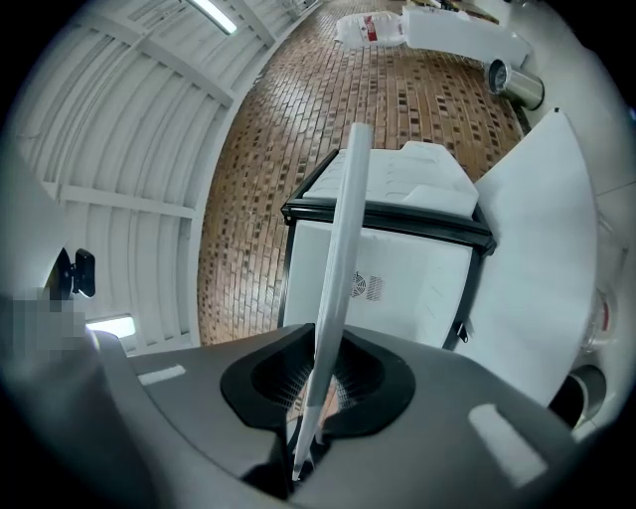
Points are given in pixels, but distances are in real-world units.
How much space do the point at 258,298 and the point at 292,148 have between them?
97.9 cm

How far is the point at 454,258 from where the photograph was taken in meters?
0.280

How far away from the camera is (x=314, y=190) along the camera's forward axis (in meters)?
0.364

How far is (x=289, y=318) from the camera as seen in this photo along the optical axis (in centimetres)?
41.9

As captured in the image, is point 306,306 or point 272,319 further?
point 272,319

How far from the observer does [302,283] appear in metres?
0.451

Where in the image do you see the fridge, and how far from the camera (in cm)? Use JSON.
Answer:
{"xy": [397, 268], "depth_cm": 47.5}

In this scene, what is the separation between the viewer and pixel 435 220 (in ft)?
0.752

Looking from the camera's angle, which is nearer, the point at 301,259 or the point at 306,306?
the point at 301,259

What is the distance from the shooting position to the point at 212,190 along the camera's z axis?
115.5cm

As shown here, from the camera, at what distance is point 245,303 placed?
3.110ft

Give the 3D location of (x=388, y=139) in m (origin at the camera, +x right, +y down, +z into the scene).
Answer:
(0.348, -0.567, 0.621)

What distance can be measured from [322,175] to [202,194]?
1.475 m

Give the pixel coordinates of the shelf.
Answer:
(337, 287)

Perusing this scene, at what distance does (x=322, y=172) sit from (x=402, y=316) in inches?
21.75

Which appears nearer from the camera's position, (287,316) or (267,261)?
(287,316)

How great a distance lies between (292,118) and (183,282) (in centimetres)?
209.3

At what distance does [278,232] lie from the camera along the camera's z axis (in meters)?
0.848

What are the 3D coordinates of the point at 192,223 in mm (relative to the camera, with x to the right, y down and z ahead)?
(-1342, -295, 1292)
